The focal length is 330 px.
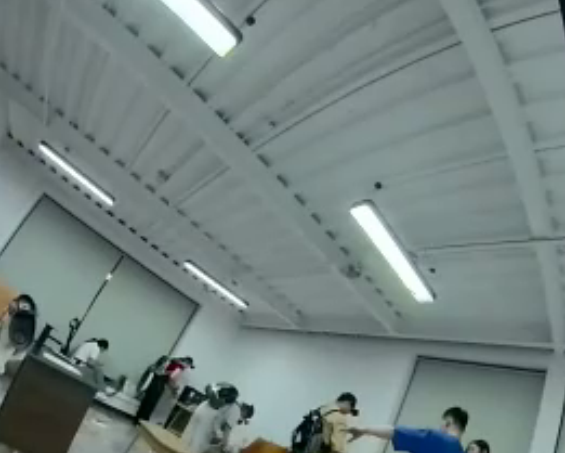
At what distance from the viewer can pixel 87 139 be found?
396.2 centimetres

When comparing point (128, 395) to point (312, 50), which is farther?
point (128, 395)

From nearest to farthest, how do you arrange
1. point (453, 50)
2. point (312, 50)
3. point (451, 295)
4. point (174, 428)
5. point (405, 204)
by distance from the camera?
point (453, 50) < point (312, 50) < point (405, 204) < point (451, 295) < point (174, 428)

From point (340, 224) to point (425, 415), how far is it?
230.5cm

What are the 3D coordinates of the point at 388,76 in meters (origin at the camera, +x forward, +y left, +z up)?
(1.911, -0.589, 0.900)

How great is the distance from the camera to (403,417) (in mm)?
3119

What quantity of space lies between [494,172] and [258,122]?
5.680 ft

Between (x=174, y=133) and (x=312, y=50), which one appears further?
(x=174, y=133)

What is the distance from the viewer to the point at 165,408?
4.46 m

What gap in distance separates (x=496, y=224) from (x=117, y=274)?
16.122 ft

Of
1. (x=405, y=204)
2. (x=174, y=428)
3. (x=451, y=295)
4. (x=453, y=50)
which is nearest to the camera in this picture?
(x=453, y=50)

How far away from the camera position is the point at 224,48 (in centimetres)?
187.6

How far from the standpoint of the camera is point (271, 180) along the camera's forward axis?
3.00 metres

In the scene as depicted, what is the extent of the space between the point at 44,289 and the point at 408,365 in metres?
5.25

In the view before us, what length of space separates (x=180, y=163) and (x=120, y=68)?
3.661ft

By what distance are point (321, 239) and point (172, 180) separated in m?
1.92

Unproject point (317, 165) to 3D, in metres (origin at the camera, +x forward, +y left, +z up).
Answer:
(2.736, -0.272, 0.494)

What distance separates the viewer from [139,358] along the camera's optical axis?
474.5 cm

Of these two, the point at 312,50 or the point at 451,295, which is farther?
the point at 451,295

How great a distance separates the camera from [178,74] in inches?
103.77

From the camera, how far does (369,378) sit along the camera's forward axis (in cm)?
376.8

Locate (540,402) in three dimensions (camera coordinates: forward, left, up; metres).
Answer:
(2.259, -2.512, -1.514)

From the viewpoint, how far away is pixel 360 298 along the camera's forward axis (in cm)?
351.6
